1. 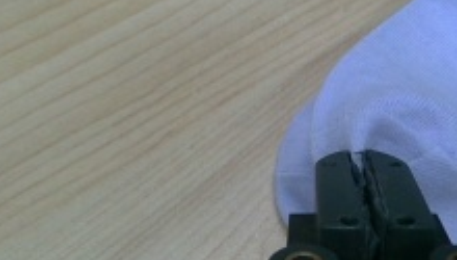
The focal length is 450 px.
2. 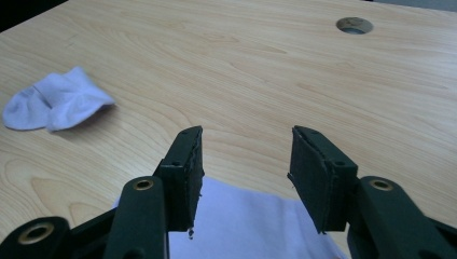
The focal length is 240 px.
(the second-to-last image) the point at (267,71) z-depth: 6.8 inches
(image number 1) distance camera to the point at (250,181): 6.0 inches
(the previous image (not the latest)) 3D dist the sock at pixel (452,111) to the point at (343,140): 1.4 inches
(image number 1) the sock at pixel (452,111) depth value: 4.8 inches
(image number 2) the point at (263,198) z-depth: 7.1 inches
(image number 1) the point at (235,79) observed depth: 6.8 inches
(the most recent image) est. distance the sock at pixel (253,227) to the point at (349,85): 7.4 inches
